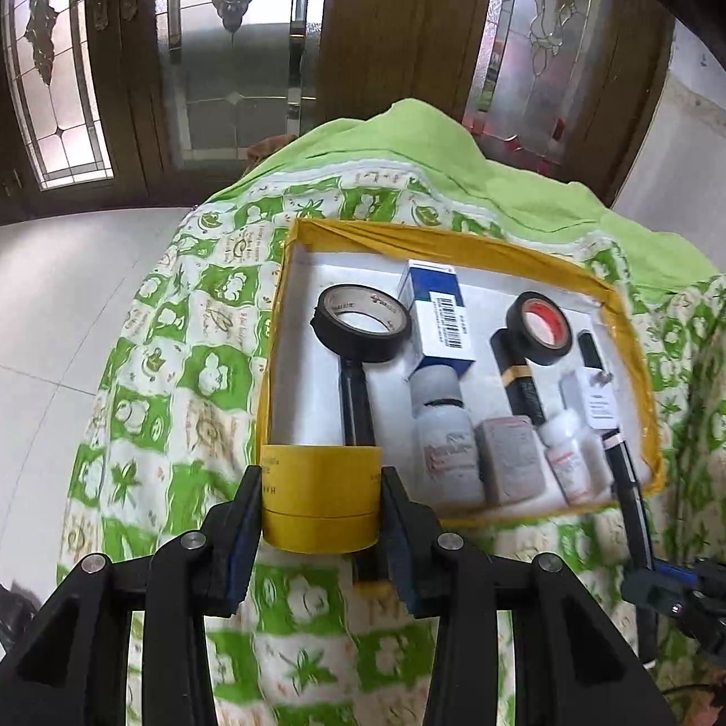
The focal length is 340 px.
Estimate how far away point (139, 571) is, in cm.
6.9
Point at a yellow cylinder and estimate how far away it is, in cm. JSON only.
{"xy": [319, 492], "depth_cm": 9.3}
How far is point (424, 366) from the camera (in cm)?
18.7
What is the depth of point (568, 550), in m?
0.16
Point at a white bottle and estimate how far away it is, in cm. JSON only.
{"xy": [447, 447], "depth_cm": 15.9}
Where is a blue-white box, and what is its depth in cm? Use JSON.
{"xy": [431, 298], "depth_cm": 19.8}
